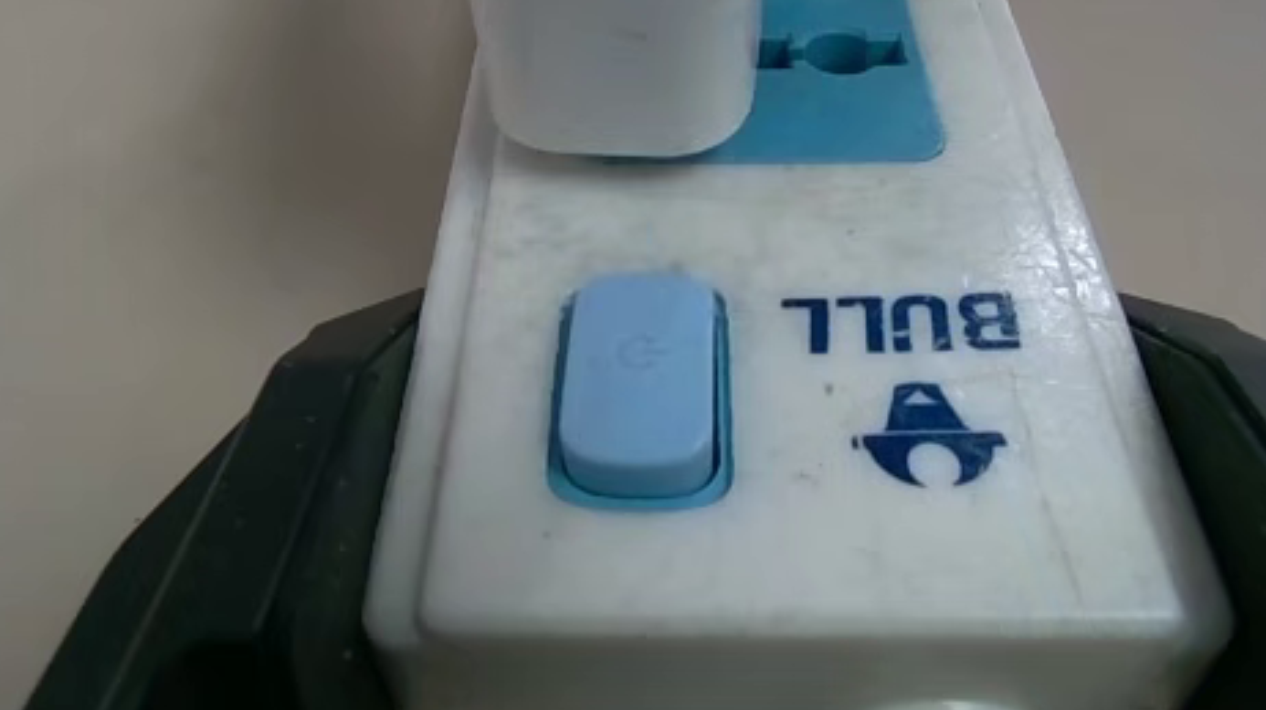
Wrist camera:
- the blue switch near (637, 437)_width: 0.012 m
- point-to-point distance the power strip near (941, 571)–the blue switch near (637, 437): 0.022 m
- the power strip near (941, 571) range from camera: 0.072 m
